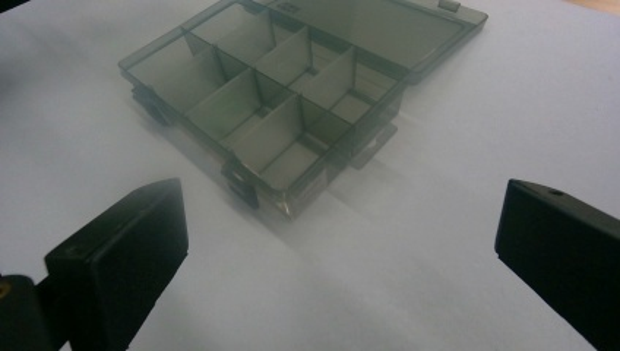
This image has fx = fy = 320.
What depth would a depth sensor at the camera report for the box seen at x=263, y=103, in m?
Somewhere near 0.265 meters.
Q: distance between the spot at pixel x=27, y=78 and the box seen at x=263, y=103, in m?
I get 0.263 meters.
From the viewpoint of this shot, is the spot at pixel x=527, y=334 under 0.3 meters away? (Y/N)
Y
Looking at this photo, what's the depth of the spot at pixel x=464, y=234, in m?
I'd estimate 0.198 meters.
